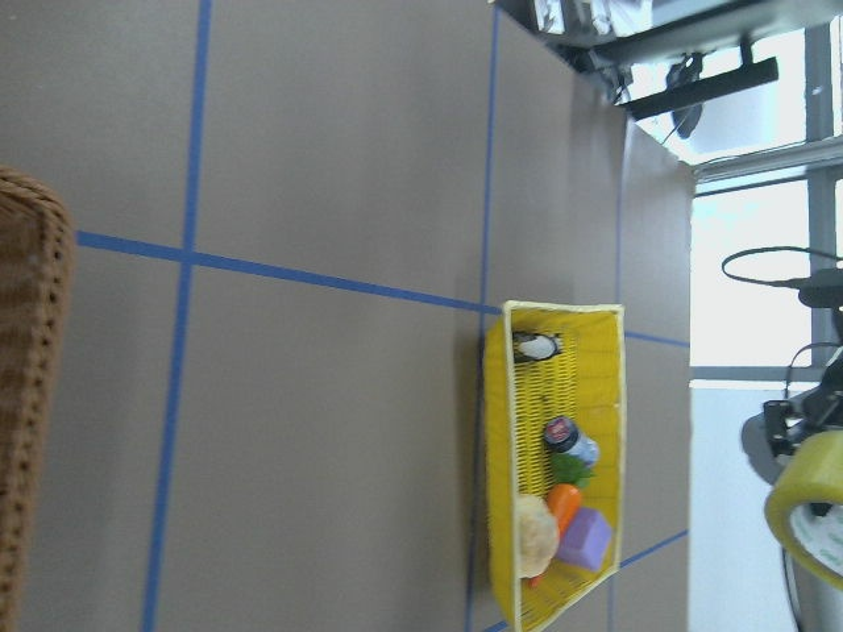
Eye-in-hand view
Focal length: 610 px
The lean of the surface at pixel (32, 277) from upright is 19 degrees.
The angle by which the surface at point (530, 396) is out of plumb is 89 degrees.
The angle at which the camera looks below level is 41 degrees.
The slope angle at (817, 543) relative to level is 55 degrees.
